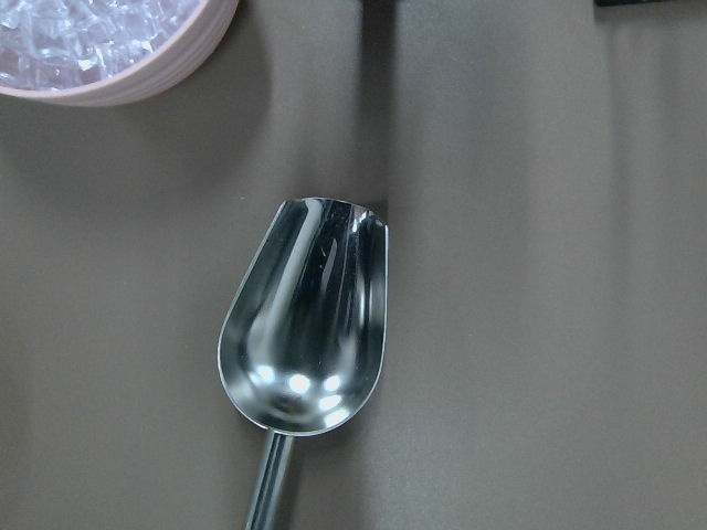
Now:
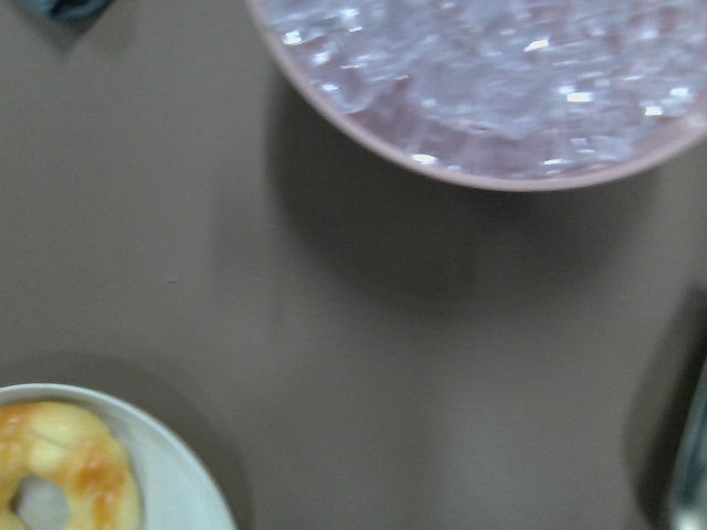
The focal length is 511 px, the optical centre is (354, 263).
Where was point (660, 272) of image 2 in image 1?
[292, 176]
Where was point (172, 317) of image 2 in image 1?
out of view
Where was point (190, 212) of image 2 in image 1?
out of view
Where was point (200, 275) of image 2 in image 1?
out of view
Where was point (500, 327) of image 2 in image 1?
[175, 222]
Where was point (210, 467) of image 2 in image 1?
out of view
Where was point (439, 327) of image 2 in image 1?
[130, 224]
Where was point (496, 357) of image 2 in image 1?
[172, 245]
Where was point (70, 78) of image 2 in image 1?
out of view
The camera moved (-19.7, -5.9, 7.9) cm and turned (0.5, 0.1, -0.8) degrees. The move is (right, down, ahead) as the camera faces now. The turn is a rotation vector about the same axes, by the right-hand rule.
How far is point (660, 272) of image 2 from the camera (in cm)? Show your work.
Match in image 1: (292, 176)
Lens distortion: small
With the camera's turn undone = (292, 176) rotated by (-0.5, -0.1, 0.8) degrees = (292, 180)
Shift in x = 292 − 660 = -368 px
Pixels from centre = 292 − 354 = -62 px
Depth = (focal length × move right − pixels from centre × move ahead) / shift = (511 × (-19.7) − (-62) × 7.9) / (-368) = (-10066.7 − (-489.8)) / (-368) = -9576.9 / (-368) = 26.0 cm
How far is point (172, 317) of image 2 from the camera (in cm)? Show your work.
Match in image 1: out of view, so can't triangulate
Depth ≈ 27.9 cm
